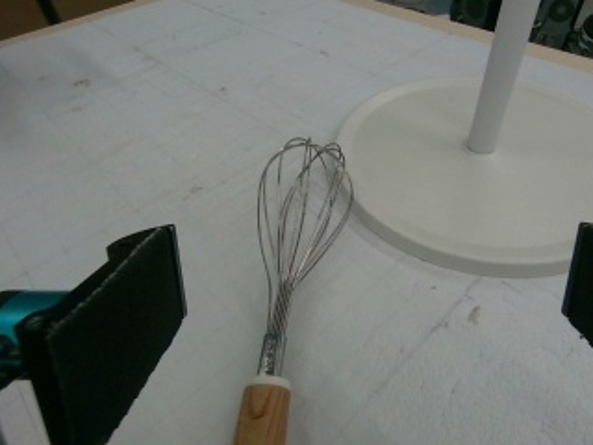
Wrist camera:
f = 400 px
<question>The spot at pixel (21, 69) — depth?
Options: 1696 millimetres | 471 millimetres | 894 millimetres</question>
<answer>471 millimetres</answer>
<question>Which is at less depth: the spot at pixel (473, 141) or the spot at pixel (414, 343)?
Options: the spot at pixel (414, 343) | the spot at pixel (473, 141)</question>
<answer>the spot at pixel (414, 343)</answer>
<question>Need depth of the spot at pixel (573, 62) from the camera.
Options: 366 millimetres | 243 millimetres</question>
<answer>366 millimetres</answer>
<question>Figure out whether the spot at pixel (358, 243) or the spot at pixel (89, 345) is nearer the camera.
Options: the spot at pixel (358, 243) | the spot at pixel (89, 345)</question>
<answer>the spot at pixel (89, 345)</answer>
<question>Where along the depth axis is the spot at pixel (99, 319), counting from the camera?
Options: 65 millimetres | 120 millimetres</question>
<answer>65 millimetres</answer>
